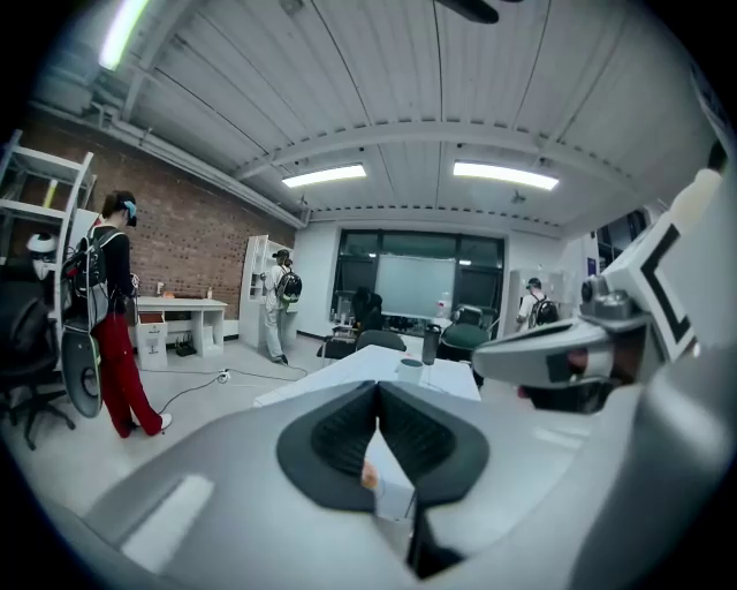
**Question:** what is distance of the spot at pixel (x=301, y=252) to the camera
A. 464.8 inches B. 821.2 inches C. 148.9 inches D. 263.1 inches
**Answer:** C

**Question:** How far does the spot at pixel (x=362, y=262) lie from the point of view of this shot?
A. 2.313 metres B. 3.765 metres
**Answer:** B

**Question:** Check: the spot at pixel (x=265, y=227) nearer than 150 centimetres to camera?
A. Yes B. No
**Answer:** B

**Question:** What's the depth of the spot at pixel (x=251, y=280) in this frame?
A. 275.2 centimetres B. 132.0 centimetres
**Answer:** A

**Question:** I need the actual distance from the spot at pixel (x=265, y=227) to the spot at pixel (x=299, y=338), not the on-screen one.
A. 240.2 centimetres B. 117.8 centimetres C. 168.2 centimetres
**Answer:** A

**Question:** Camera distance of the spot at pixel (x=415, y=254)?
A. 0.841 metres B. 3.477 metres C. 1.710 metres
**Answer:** B

